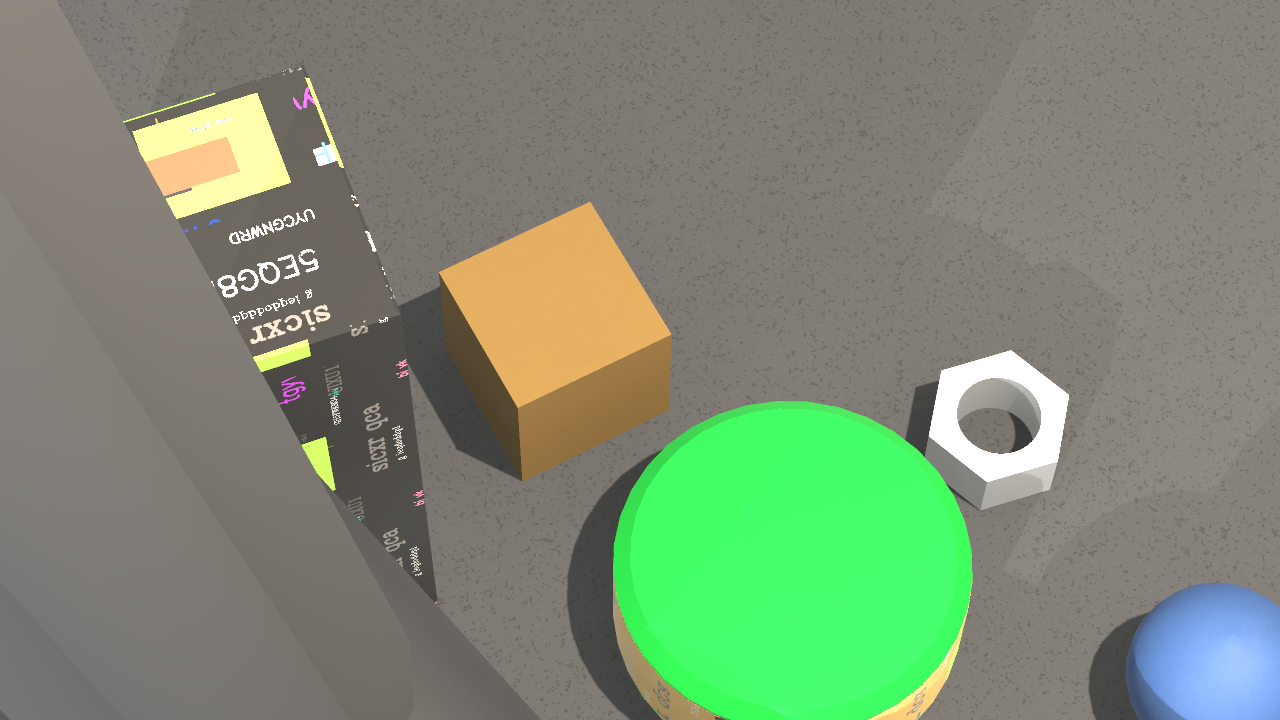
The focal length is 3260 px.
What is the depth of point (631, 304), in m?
0.790
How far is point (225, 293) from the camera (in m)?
0.653
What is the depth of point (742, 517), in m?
0.772
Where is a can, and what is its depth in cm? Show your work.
Position in the image: (790, 570)
Edges: (613, 560), (971, 560)
Span in pixels = 971 - 613 = 358 px
Physical span ≈ 8.4 cm
Distance from the camera = focal length * physical span / span in pixels = 3260 * 8.4 / 358 = 76.5 cm
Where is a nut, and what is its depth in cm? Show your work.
Position in the image: (1013, 396)
Edges: (981, 509), (1011, 351)
Span in pixels = sqrt((1011 - 981)^2 + (509 - 351)^2) = 161 px
Physical span ≈ 4.0 cm
Distance from the camera = focal length * physical span / span in pixels = 3260 * 4.0 / 161 = 81.0 cm
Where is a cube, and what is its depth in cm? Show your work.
Position in the image: (556, 340)
Edges: (509, 239), (606, 440)
Span in pixels = sqrt((606 - 509)^2 + (440 - 239)^2) = 223 px
Physical span ≈ 5.8 cm
Distance from the camera = focal length * physical span / span in pixels = 3260 * 5.8 / 223 = 84.8 cm
